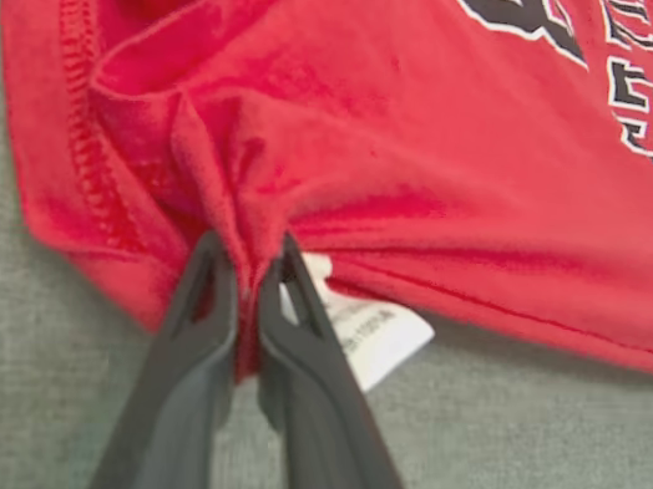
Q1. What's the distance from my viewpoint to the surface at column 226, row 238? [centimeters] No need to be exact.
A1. The distance from the camera to the surface at column 226, row 238 comes out to 10 cm.

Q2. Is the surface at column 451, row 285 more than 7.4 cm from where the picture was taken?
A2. yes

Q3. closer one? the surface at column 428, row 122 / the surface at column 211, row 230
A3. In this photo, of the surface at column 428, row 122 and the surface at column 211, row 230, the one closer to the camera is the surface at column 211, row 230.

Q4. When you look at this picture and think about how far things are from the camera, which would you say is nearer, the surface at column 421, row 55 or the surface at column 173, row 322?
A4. The surface at column 421, row 55 and the surface at column 173, row 322 differ in depth, and the closer of them is the surface at column 173, row 322.

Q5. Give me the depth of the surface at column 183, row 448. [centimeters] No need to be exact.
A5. In this image, the depth of the surface at column 183, row 448 is roughly 7 cm.

